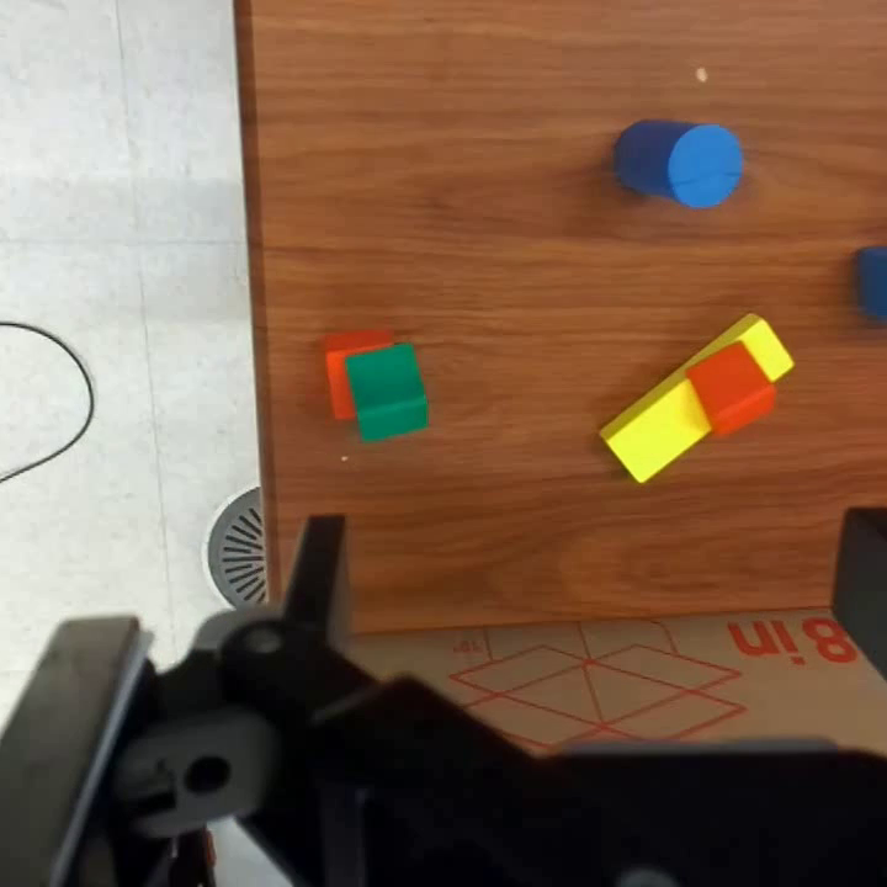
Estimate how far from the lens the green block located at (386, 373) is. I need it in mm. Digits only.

374

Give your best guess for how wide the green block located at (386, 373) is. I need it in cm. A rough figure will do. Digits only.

3

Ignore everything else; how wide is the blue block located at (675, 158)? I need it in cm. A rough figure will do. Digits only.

3

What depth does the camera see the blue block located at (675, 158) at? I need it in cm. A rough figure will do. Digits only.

33

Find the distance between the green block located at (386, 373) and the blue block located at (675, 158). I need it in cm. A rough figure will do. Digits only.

14

